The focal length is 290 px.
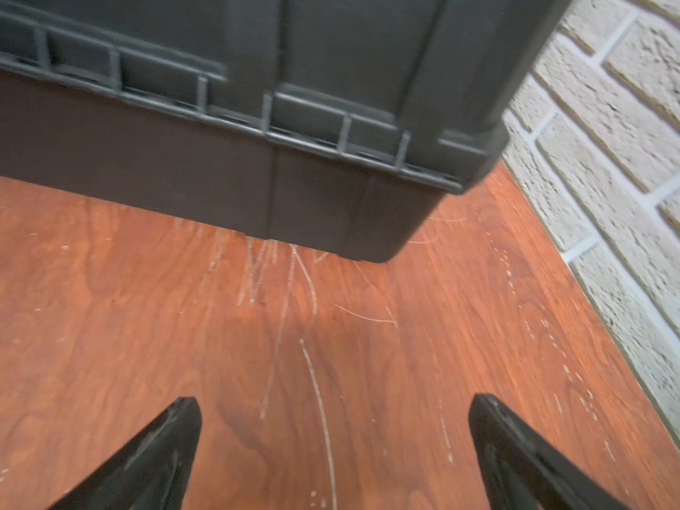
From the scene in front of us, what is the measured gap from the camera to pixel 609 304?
29.2 centimetres

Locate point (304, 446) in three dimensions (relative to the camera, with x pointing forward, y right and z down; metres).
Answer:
(0.149, -0.018, 0.092)

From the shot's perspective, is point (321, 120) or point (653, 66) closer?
point (321, 120)

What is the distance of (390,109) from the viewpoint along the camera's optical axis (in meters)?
0.12

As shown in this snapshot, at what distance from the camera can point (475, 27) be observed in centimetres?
9.5

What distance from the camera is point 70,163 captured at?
0.16m

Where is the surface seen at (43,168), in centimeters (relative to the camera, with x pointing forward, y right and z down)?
(17.0, -17.7, -4.8)

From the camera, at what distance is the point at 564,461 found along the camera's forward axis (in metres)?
0.07

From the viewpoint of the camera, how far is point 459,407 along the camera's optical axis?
0.18 m

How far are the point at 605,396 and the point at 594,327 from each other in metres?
0.06

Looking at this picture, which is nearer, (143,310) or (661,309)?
(143,310)

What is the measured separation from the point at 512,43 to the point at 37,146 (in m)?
0.23

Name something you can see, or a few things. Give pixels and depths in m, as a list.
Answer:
- shut black toolbox (251, 132): 0.121 m

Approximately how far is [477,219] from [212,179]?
239 mm

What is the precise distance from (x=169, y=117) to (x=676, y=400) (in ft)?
1.28

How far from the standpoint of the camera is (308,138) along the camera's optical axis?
12.5cm

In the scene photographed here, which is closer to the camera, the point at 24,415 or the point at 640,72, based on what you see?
the point at 24,415

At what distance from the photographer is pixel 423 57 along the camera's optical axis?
10.2 centimetres
